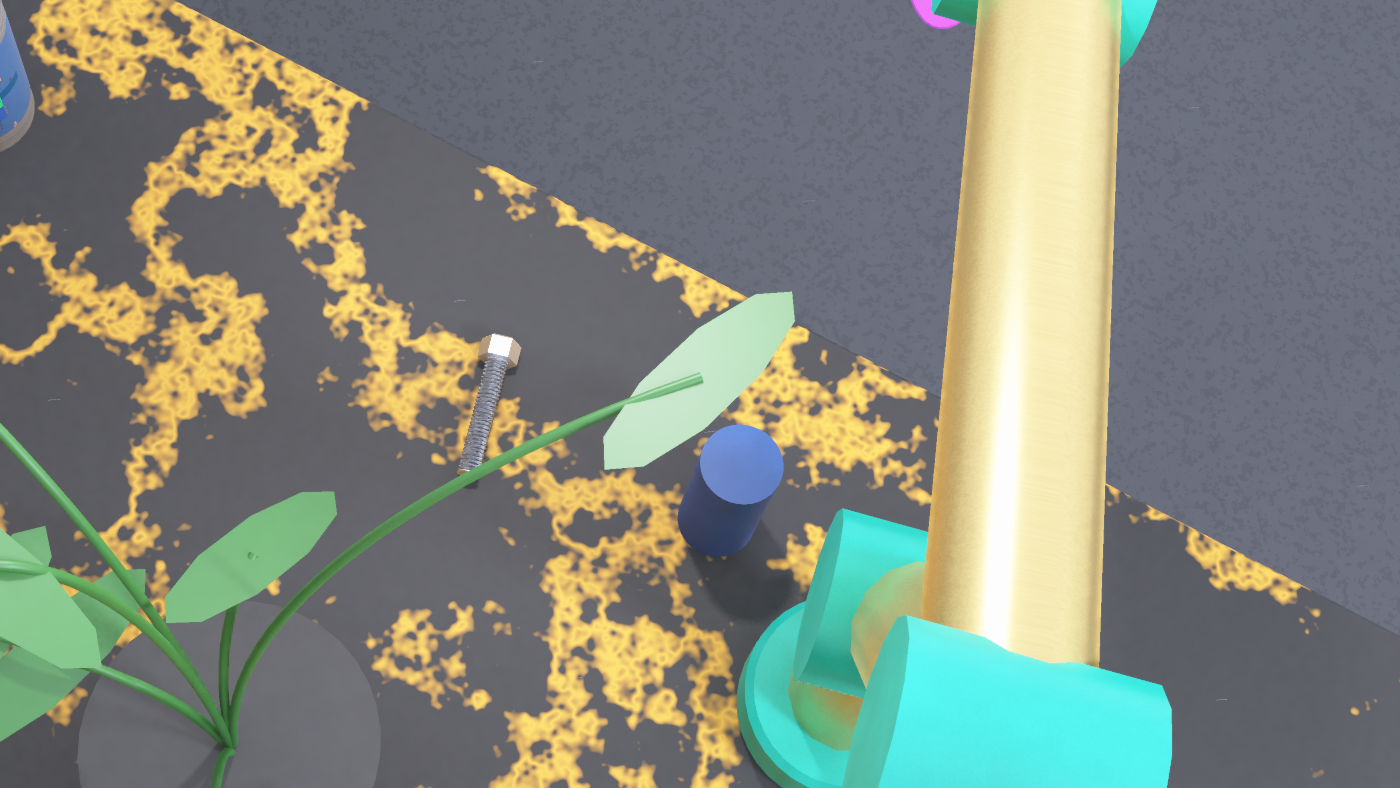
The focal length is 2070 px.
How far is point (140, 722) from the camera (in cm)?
90.5
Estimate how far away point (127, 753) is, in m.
0.900
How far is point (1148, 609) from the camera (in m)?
1.113
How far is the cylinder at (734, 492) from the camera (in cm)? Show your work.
Real size ≈ 4.0 cm
Edge pixels: (693, 472), (765, 508)
Apparent size = √((765 − 693)² + (508 − 472)²) = 80 px
Distance = focal length × real size ÷ apparent size = 2070 × 4.0 ÷ 80 = 103.5 cm
